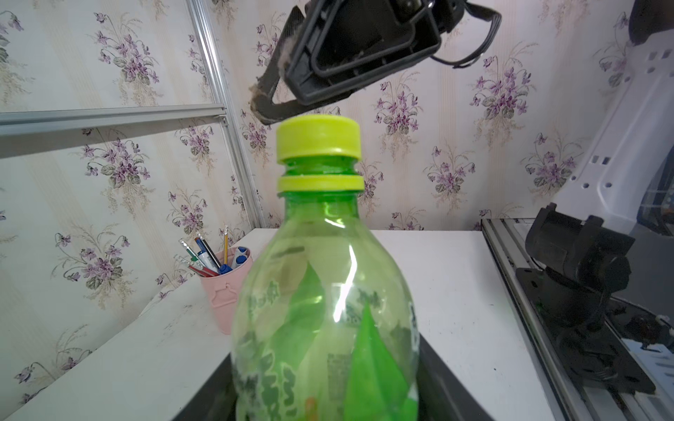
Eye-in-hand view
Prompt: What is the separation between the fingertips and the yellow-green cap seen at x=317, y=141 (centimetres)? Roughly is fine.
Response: 7

